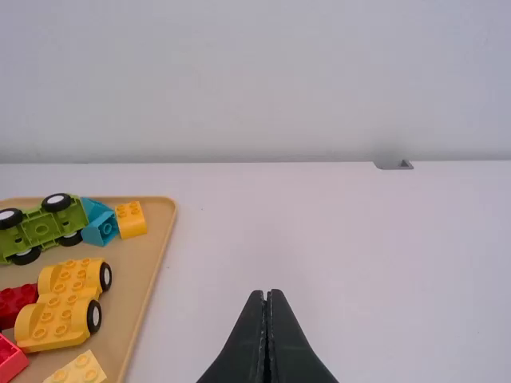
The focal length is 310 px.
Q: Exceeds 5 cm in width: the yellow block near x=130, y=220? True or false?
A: False
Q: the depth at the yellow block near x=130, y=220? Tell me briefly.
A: It's roughly 38.6 cm from the lens.
